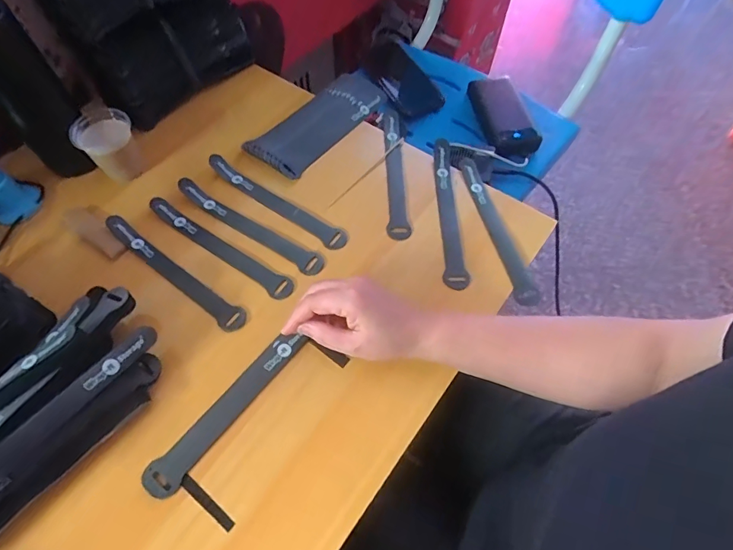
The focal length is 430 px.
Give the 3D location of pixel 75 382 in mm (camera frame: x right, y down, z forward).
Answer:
(-244, 90, 356)

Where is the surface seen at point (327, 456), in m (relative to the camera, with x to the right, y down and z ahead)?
(-0.034, 0.157, 0.375)

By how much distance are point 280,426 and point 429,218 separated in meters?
0.275

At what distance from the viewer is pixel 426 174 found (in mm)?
554

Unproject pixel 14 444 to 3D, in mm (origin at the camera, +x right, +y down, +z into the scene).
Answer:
(-276, 133, 330)

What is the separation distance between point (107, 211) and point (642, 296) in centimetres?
125.5

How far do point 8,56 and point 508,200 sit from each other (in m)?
0.583

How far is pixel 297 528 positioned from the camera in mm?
348

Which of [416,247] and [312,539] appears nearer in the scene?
[312,539]

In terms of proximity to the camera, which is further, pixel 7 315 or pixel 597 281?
pixel 597 281

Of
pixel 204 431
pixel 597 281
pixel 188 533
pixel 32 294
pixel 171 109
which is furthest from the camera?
pixel 597 281

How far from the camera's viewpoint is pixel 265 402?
1.281ft

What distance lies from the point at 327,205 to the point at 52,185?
365 mm

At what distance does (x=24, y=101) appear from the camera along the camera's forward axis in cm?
48.4

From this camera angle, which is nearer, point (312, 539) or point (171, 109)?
point (312, 539)

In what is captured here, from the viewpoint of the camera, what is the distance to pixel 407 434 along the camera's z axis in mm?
381

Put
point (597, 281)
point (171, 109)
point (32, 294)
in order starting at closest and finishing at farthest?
point (32, 294) < point (171, 109) < point (597, 281)

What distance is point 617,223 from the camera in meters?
1.335

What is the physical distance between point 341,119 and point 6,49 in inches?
15.21

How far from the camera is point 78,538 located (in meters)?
0.335

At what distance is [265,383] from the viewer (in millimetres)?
399

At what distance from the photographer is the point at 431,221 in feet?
1.638

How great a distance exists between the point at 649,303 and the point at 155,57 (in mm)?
1254
